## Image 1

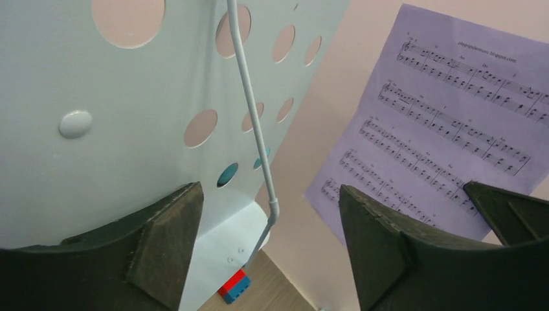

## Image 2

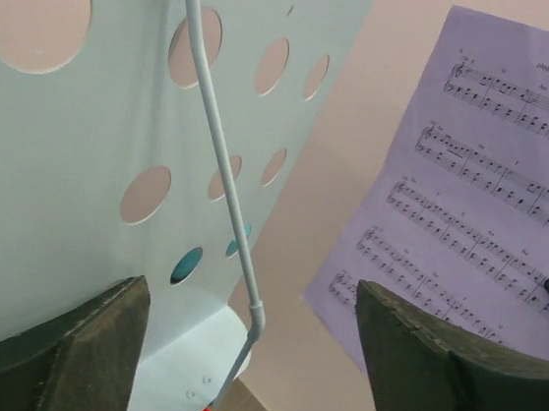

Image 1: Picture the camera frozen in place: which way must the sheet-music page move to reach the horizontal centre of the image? Left
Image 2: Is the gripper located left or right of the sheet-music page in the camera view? Left
